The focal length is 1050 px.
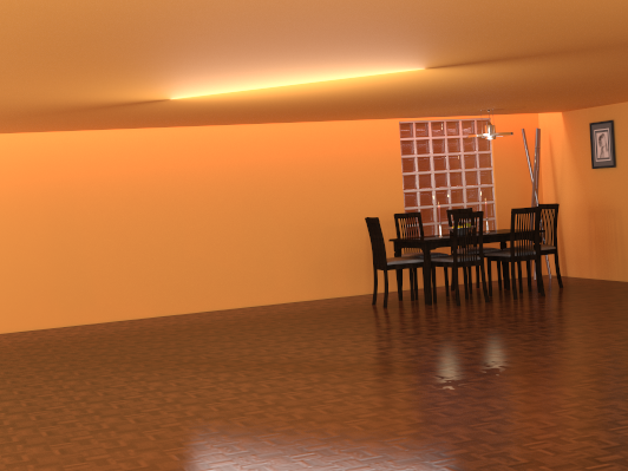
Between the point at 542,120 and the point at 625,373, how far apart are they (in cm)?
602

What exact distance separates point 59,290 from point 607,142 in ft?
17.6

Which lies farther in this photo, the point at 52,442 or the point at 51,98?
the point at 51,98

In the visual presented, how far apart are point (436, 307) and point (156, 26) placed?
5541 mm

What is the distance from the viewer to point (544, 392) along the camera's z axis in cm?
517

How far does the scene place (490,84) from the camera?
23.3ft

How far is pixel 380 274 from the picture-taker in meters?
10.5

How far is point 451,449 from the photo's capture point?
4.19 meters

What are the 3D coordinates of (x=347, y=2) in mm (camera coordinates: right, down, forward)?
(118, -811, 3645)

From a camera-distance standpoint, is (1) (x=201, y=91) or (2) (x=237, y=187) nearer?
(1) (x=201, y=91)

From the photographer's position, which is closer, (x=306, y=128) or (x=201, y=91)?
(x=201, y=91)

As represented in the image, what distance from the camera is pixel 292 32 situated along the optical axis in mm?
4236

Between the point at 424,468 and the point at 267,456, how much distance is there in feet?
2.28

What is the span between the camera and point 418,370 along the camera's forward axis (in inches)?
237

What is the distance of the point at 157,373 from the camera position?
6518mm

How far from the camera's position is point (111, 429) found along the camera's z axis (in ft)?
16.4

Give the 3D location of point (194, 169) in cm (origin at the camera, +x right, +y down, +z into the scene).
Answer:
(-112, -62, 981)

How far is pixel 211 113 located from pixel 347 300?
108 inches

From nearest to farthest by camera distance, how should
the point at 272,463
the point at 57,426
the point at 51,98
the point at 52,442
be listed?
the point at 272,463
the point at 52,442
the point at 57,426
the point at 51,98

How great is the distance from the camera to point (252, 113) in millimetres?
8359

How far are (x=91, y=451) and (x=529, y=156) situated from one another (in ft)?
23.9

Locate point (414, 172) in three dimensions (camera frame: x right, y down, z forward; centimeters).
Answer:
(103, -64, 1069)

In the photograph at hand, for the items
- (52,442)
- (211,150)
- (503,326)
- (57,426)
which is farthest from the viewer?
(211,150)
